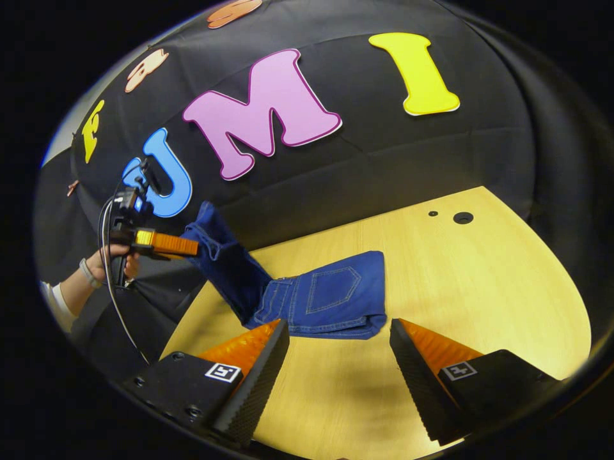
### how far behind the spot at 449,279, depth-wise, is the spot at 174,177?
Just about 25.8 cm.

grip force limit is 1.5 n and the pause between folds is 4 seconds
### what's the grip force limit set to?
the grip force limit is 1.5 n.

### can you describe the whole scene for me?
it's a fisheye view of a light wood table with dark blue jeans on it, partly lifted by a hand-held gripper on the left. two black and orange gripper jaws reach in from the bottom. behind the table is a black cloth backdrop with big colorful letters on it.

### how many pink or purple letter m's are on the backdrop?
there's one.

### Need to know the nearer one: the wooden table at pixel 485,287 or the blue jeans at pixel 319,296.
That would be the wooden table.

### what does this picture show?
a pair of blue jeans is being folded on a light wooden table, with one gripper holding an end of them and another gripper's jaws in the foreground.

